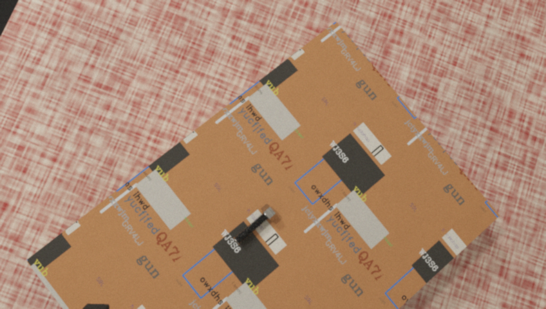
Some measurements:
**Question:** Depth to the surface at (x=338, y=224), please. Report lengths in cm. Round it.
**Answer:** About 22 centimeters

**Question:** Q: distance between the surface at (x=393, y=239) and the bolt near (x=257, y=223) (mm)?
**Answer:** About 75 millimeters

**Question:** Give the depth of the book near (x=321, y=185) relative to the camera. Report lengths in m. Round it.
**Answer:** About 0.22 meters

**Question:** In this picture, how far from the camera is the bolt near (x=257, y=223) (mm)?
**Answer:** About 208 millimeters

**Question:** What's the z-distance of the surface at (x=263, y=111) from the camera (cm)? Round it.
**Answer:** About 22 centimeters

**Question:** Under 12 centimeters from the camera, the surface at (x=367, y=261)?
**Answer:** No

